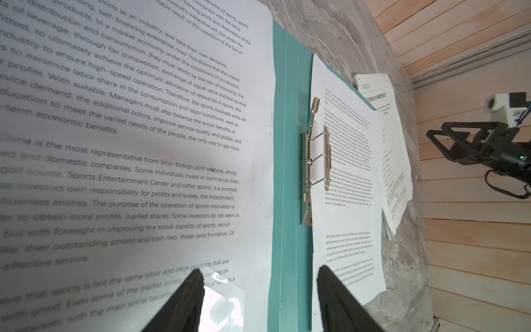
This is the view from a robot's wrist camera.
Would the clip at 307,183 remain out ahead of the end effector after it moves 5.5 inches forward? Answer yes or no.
no

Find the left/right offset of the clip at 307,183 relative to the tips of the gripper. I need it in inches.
2.1 inches to the right

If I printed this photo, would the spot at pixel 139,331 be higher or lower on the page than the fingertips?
lower

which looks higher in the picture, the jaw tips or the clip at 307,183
the clip at 307,183

